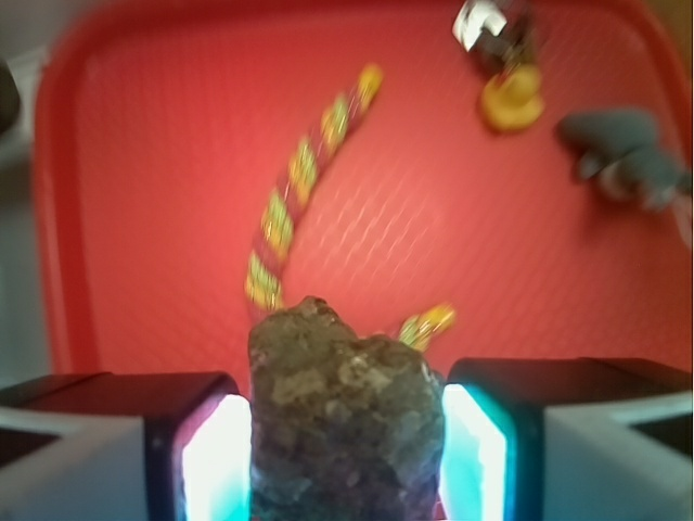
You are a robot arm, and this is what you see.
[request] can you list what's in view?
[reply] there's a red tray, a brownish rock-like lump between the gripper's fingers, a twisted red and yellow cord, a small yellow rubber duck, a grey toy animal and something small and shiny.
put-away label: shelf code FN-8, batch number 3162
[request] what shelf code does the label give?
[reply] the label gives shelf code FN-8.
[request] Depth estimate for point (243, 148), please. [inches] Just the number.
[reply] 7.9
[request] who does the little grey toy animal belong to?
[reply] i can't tell who owns it from a photo.
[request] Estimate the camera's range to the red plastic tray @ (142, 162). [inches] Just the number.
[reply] 7.8
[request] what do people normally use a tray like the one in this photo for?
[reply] a tray like that is normally used for holding or carrying things.
